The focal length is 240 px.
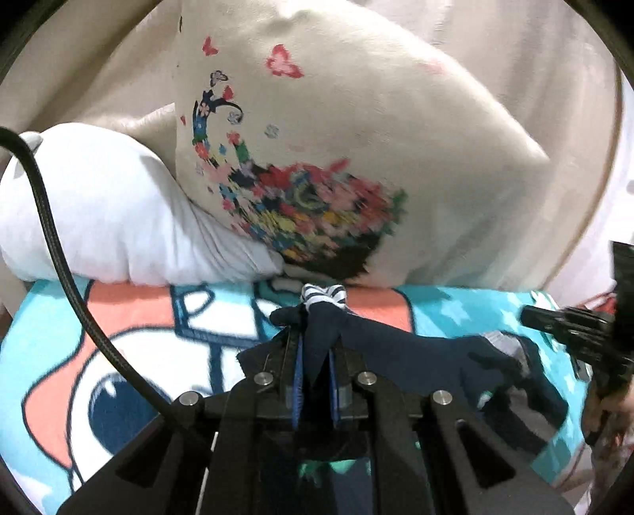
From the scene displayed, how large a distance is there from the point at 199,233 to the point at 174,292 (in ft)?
0.278

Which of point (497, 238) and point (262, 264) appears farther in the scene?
point (497, 238)

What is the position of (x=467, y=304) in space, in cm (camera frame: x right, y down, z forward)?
(26.1, 6.6, 35.4)

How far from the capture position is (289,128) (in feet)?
0.469

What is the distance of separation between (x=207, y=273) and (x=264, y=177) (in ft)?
0.436

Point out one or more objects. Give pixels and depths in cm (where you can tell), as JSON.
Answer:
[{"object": "cartoon-print blanket", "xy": [131, 349], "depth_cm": 18.7}, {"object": "black cable", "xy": [56, 247]}, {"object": "white pillow", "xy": [103, 214]}, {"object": "pants", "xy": [400, 349]}]

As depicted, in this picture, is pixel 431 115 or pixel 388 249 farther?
pixel 388 249

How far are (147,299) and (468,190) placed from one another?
359mm

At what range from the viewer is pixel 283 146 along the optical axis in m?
0.153

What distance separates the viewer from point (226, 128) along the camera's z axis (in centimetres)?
14.7

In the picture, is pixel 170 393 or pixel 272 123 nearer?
pixel 272 123

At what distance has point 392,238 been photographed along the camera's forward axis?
22.1cm

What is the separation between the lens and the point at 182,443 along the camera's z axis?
0.047 m

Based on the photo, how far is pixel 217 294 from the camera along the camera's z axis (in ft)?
0.875

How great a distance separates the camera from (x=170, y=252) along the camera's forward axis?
0.211 m

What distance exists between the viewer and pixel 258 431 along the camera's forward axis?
58 mm

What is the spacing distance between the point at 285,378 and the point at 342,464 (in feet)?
0.470

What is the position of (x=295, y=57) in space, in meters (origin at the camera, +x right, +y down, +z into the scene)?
(-0.012, -0.127, 0.107)
